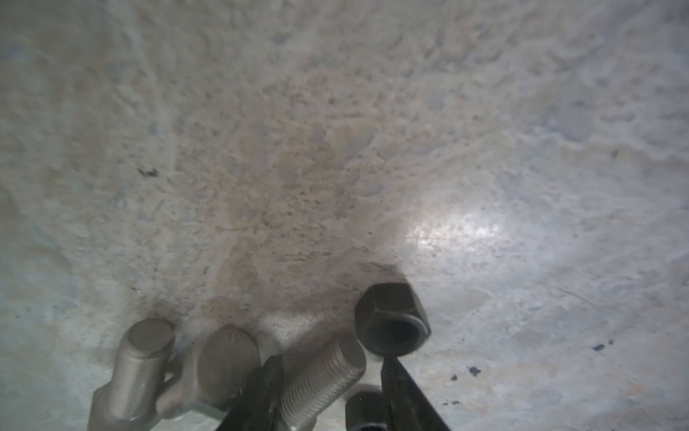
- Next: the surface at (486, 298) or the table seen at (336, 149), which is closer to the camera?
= table seen at (336, 149)
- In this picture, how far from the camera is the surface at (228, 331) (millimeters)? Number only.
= 88
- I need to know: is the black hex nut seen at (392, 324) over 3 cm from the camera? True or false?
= True.
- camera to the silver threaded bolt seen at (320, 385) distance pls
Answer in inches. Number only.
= 3.2
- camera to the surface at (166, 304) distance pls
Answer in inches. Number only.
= 3.4
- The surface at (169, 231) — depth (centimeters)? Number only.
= 7.0
